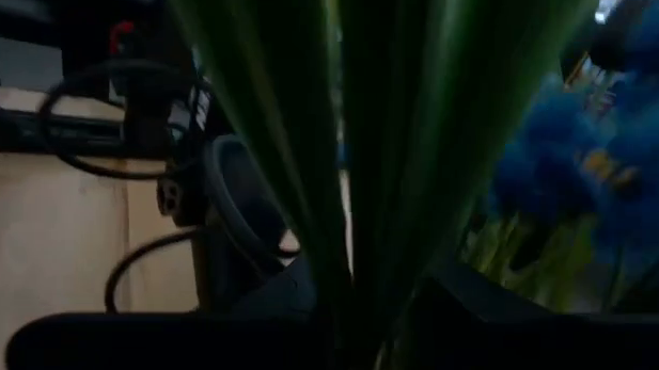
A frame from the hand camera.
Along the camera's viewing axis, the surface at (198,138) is 10.1 in out.
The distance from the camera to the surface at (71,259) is 12.0 in.
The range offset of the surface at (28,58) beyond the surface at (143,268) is 13.8 in.
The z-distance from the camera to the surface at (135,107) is 17.0 in.
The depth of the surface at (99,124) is 18.3 in.
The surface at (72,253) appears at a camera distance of 12.3 in.
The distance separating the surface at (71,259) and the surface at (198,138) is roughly 6.7 in.
